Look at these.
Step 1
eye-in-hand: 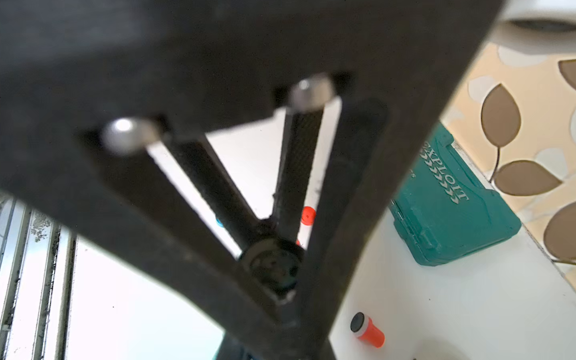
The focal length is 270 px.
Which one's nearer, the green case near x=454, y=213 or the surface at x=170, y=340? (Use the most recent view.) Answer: the surface at x=170, y=340
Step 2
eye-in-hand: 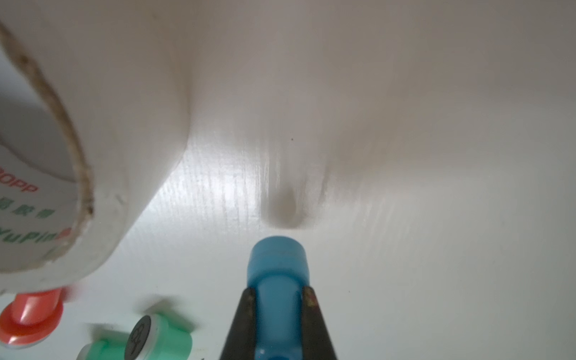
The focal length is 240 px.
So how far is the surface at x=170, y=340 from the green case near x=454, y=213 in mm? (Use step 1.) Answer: approximately 410 mm
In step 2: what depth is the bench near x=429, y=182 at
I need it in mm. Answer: approximately 119 mm
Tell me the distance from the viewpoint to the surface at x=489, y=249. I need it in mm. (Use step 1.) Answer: approximately 465 mm
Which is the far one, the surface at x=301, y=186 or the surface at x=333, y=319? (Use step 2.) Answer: the surface at x=333, y=319
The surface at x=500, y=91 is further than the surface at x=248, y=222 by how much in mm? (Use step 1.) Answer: approximately 476 mm
